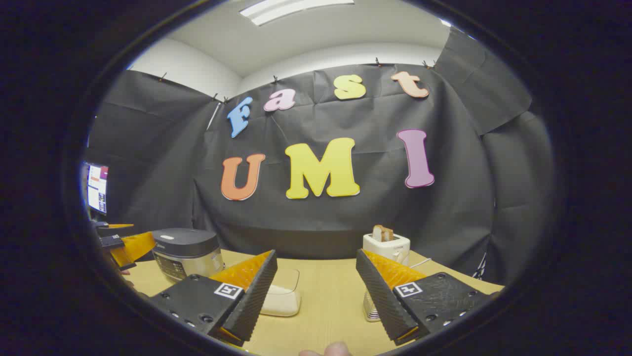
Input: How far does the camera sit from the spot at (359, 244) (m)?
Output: I'd estimate 0.721 meters.
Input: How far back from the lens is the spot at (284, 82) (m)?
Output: I'd estimate 0.970 meters.
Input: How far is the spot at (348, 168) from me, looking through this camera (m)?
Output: It's about 0.757 meters away.
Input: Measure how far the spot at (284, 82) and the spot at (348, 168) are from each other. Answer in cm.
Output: Around 95.1 centimeters.
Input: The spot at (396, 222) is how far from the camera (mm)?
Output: That's 692 millimeters.
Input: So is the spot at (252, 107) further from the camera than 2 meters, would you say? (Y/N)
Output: N
